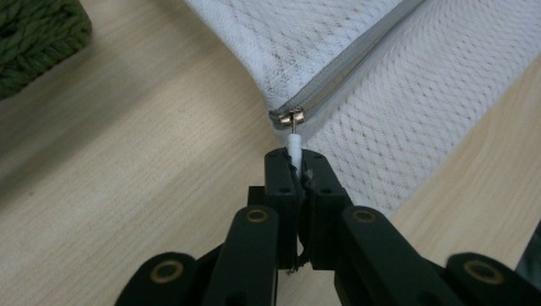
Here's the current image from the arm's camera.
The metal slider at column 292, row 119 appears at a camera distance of 4.4 in.
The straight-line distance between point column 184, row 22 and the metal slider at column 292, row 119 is 3.1 in.
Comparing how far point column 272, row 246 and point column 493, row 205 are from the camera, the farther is point column 493, row 205.
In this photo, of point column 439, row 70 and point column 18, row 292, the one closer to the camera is point column 18, row 292.
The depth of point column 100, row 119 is 4.7 in.
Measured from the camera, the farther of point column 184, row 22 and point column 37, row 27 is point column 184, row 22.
